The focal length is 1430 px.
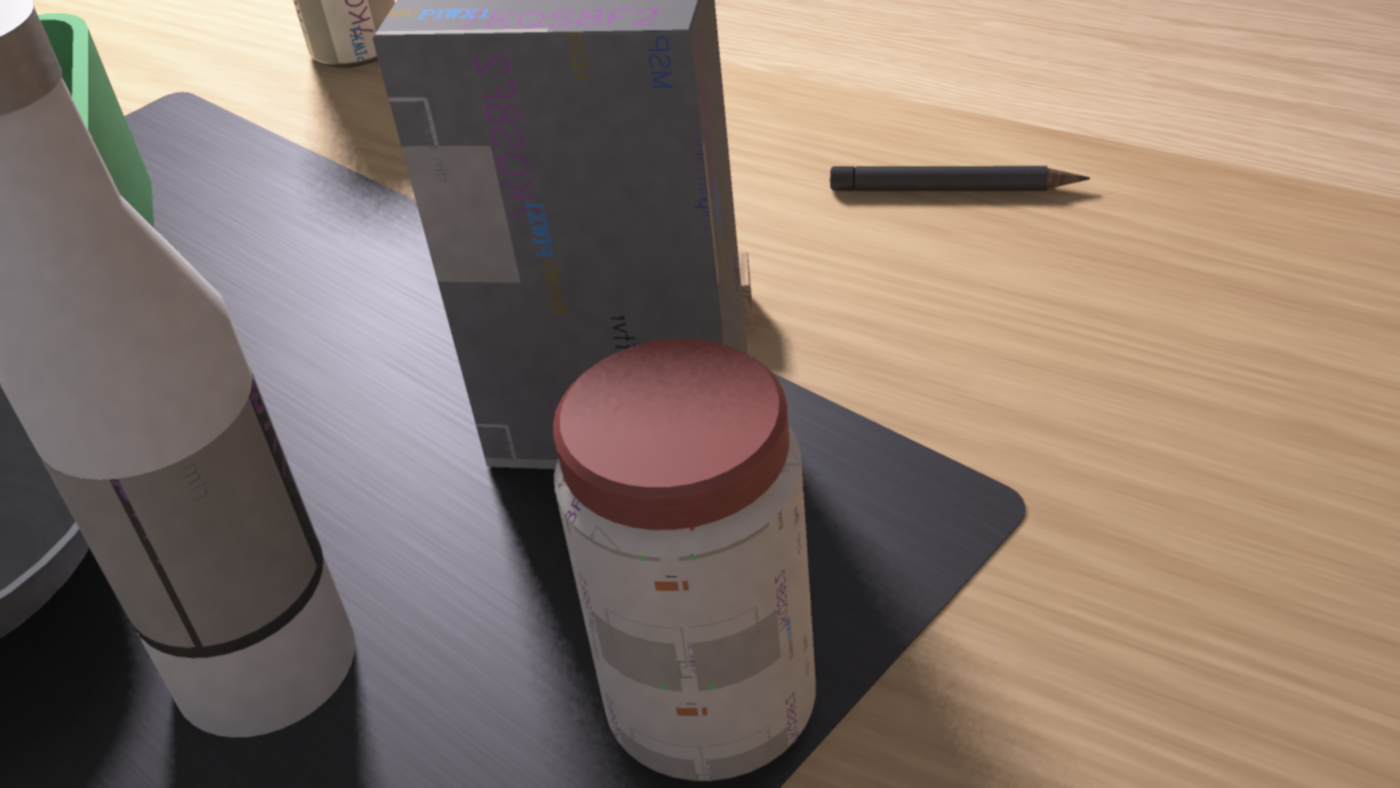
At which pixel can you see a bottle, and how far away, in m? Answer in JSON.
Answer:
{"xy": [154, 423], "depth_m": 0.369}

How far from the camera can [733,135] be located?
696 millimetres

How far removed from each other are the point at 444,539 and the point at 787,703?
0.156 meters

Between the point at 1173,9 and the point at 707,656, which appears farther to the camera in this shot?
the point at 1173,9

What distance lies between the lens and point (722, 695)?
39.2 cm

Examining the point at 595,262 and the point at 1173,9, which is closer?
the point at 595,262

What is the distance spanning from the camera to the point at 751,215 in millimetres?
644

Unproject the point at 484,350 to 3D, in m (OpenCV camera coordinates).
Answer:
(-0.074, -0.015, 0.495)

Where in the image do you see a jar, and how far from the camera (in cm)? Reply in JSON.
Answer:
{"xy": [689, 554], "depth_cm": 35.4}

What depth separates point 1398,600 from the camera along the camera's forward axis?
451mm

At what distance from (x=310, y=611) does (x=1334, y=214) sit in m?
0.444

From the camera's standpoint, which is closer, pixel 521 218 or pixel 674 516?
pixel 674 516

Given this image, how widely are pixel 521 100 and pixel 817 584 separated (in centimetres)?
18.4

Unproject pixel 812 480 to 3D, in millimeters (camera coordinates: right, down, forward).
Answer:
(40, 31, 514)

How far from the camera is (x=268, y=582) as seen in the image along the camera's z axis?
16.54 inches

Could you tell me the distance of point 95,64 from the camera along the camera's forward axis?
25.52 inches

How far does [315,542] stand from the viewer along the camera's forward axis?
0.445 metres

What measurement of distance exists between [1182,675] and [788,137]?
1.130ft

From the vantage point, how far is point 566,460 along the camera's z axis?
1.170ft
